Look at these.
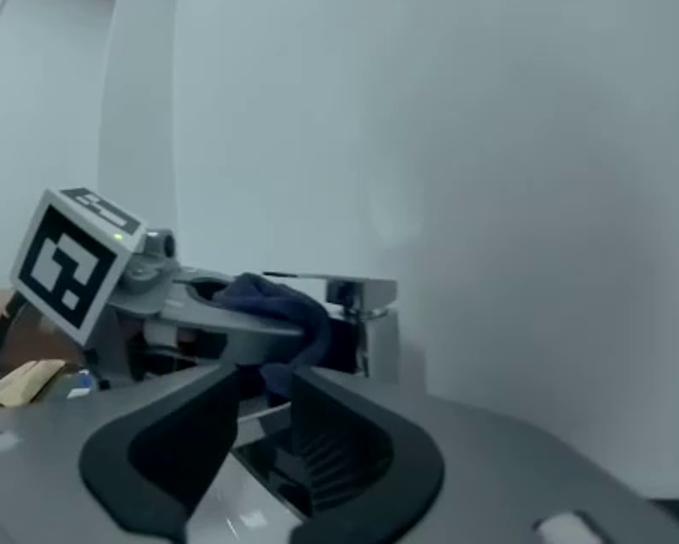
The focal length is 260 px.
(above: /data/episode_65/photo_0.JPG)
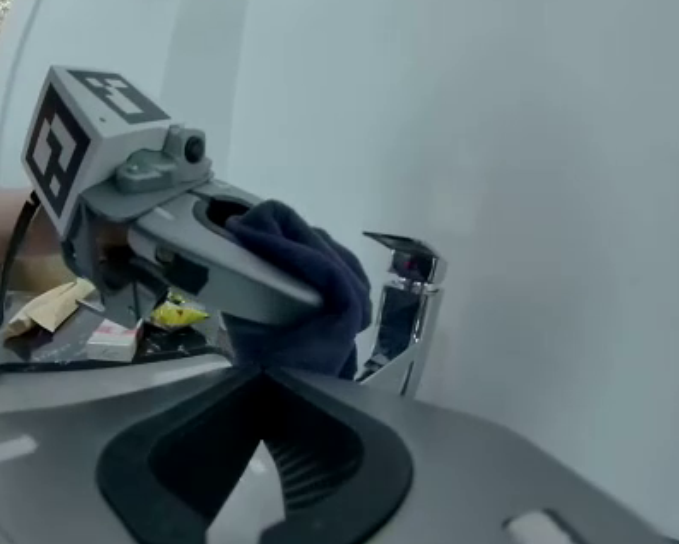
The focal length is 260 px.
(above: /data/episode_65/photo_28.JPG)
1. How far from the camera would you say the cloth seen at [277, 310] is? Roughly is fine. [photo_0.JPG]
168 mm
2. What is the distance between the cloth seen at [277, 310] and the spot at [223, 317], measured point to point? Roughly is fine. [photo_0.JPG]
38 mm
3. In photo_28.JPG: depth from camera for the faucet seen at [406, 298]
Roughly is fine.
216 mm
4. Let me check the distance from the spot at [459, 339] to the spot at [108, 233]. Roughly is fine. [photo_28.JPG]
300 mm
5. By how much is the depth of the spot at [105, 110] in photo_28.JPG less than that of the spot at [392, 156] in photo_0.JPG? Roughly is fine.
171 mm
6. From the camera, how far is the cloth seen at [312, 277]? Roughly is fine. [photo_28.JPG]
121 mm
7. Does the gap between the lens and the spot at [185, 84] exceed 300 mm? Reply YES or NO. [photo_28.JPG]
YES
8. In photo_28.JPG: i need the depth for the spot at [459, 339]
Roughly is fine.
263 mm
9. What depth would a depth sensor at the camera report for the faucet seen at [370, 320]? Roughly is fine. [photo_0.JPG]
186 mm
